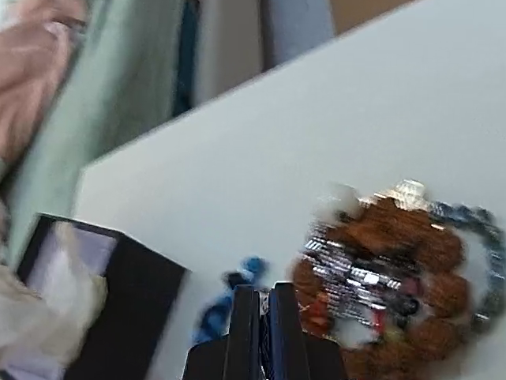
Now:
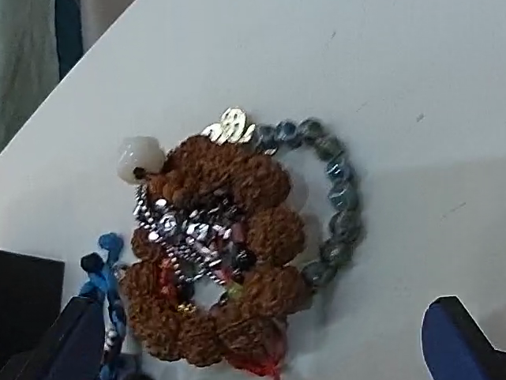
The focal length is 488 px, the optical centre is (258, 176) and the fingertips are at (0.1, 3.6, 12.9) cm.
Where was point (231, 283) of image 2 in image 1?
[389, 327]
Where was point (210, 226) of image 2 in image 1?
[377, 275]
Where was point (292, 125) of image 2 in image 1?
[466, 209]
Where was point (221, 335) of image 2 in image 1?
[378, 367]
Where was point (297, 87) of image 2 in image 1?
[463, 174]
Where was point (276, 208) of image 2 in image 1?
[449, 273]
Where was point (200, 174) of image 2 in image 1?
[391, 231]
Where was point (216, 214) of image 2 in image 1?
[385, 266]
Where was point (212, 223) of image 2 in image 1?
[379, 273]
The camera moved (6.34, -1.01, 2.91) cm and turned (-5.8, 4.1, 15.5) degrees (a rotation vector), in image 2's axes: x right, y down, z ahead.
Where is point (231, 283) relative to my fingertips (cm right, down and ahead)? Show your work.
In image 1: (389, 327)
Lens distortion: too large to triangulate
Estimated depth ≈ 17.0 cm
Right of the camera = (x − centre x) × depth ÷ focal length = (231 − 258) × 17.0 ÷ 488 = -0.9 cm
Down from the camera = (y − centre y) × depth ÷ focal length = (283 − 176) × 17.0 ÷ 488 = 3.7 cm
From the fingertips = (right, down, depth) − fingertips = (-0.9, 3.7, 17.0) − (0.1, 3.6, 12.9) = (-1.0, 0.1, 4.1) cm
Between the fingers? no
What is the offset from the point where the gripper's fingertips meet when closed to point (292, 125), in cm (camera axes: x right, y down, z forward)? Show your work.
In image 1: (466, 209)
Lens distortion: too large to triangulate
Estimated depth ≈ 18.3 cm
Right of the camera = (x − centre x) × depth ÷ focal length = (292 − 258) × 18.3 ÷ 488 = 1.3 cm
Down from the camera = (y − centre y) × depth ÷ focal length = (125 − 176) × 18.3 ÷ 488 = -1.9 cm
From the fingertips = (right, down, depth) − fingertips = (1.3, -1.9, 18.3) − (0.1, 3.6, 12.9) = (1.2, -5.5, 5.4) cm
Between the fingers? no
